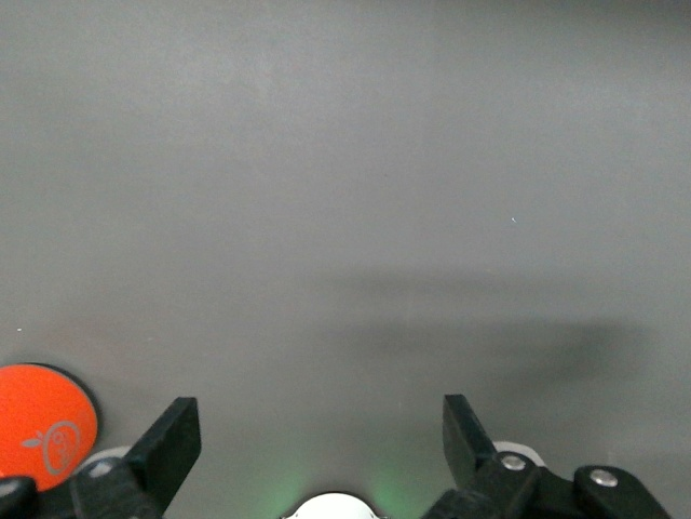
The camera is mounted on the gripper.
Along the camera's viewing axis, the point at (278,261) is 0.588 m out.
Looking through the camera, the point at (379,367) is about 0.632 m away.
In this image, the depth of the point at (444,337) is roughly 0.624 m.
